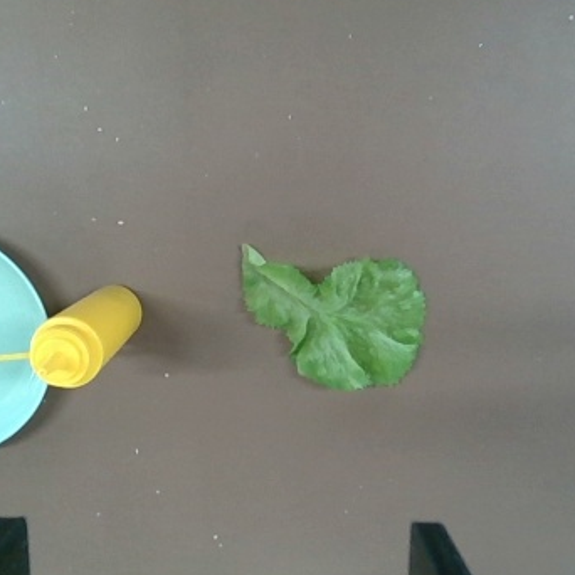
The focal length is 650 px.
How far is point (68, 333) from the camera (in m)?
0.405
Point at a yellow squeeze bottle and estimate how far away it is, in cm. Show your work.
Location: (79, 340)
Edge pixels: (64, 312), (110, 358)
Span in pixels = √((110 - 64)² + (358 - 312)²) = 65 px
Actual span ≈ 4.3 cm
Depth = focal length × actual span / span in pixels = 650 × 4.3 / 65 = 43.0 cm
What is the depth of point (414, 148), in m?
0.527
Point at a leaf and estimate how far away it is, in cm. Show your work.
Location: (352, 323)
Edge pixels: (251, 312), (421, 330)
Span in pixels = √((421 - 251)² + (330 - 312)²) = 171 px
Actual span ≈ 14.5 cm
Depth = focal length × actual span / span in pixels = 650 × 14.5 / 171 = 55.1 cm
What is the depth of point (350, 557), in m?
0.593
